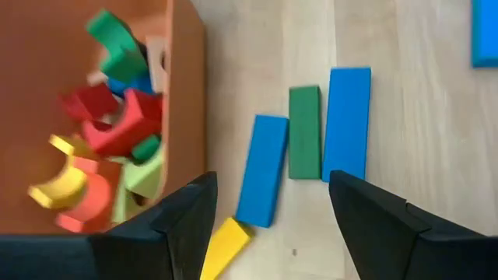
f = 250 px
After mirroring the image top-to-bottom, on which side of the gripper, left or right, would the shorter blue block seen at (483, 37) sit?
Options: left | right
Answer:
right
If you stood behind the camera looking the way it points, which hand would be on the side of the shorter blue block seen at (483, 37): right or left?
Options: right | left
Answer:
right
Suppose I rotate this shot 90° clockwise to make it portrait. Will the red block seen at (113, 140) sit lower or higher in the frame than the small green block seen at (305, 142)?
Options: lower | higher
Answer:
higher
Reading this image like a line of Arabic text, which would you reach first, the small green block seen at (305, 142) or the red block seen at (113, 140)?
Options: the red block | the small green block
Answer:
the small green block
